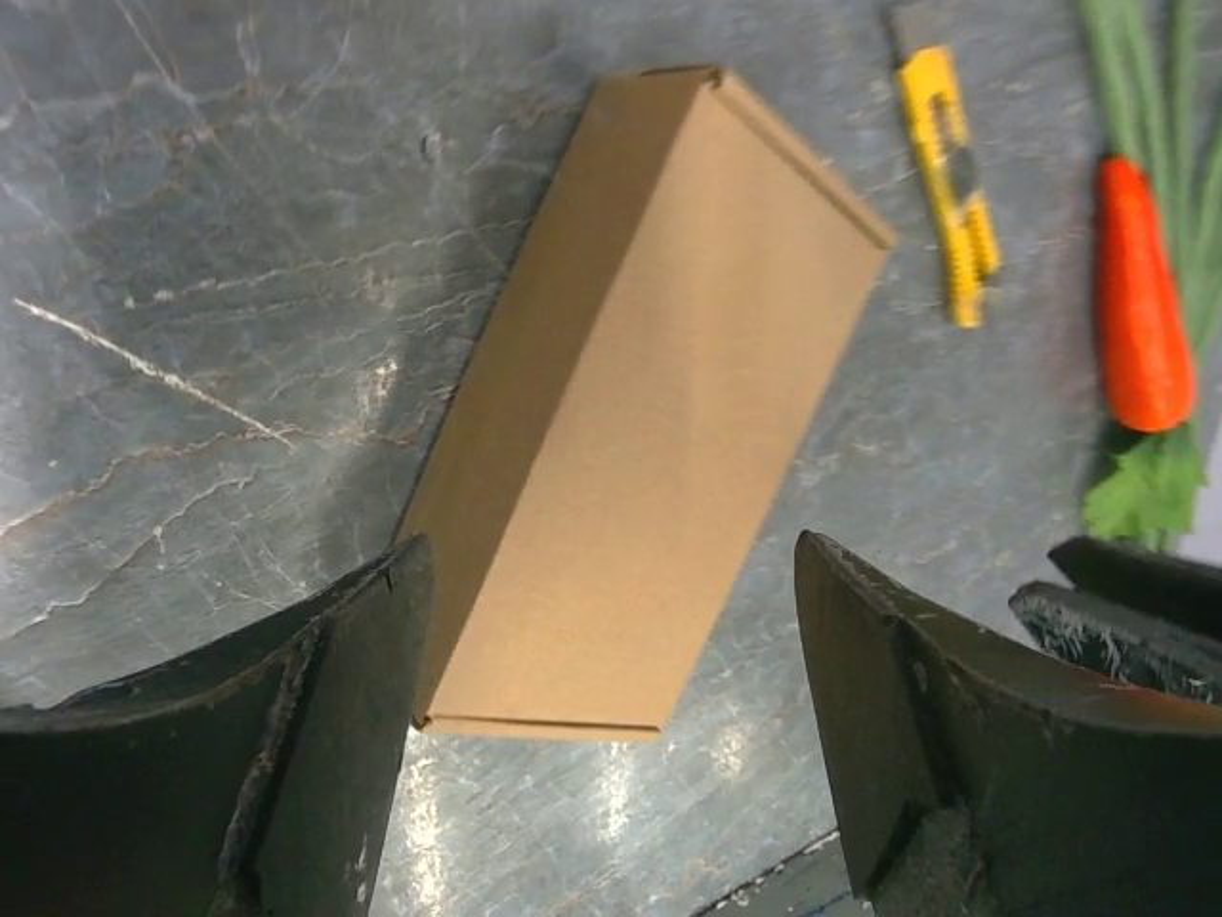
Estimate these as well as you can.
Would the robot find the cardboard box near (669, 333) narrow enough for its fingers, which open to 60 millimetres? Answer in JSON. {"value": false}
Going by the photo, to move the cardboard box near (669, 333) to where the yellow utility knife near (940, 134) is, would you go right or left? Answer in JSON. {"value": "right"}
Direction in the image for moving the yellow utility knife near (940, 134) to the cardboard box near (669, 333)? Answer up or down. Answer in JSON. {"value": "down"}
